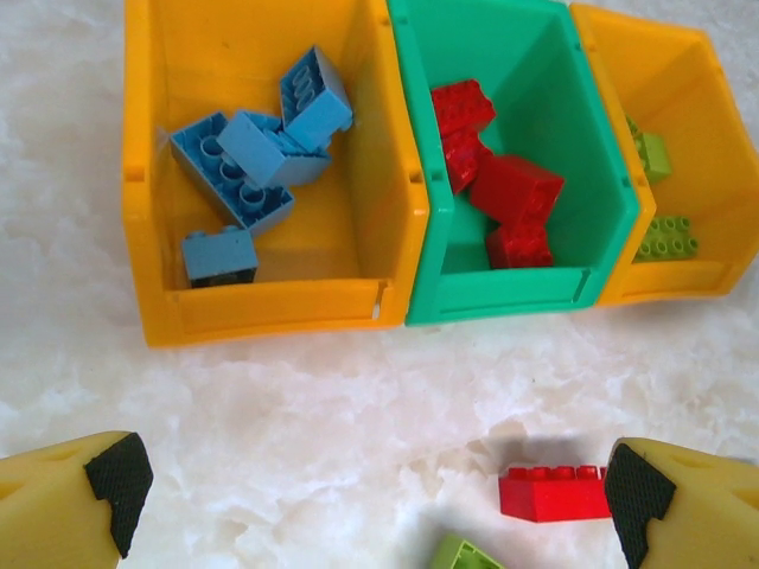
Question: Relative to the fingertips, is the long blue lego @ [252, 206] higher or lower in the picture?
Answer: Higher.

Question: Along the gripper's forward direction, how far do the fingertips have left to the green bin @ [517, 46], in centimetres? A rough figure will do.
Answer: 26 cm.

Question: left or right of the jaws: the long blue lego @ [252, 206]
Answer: Left.

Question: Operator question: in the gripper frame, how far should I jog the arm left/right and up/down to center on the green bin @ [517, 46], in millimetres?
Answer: 90 mm right and 81 mm up.

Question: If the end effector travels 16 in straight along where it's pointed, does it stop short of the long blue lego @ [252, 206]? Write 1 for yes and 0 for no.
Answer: 0

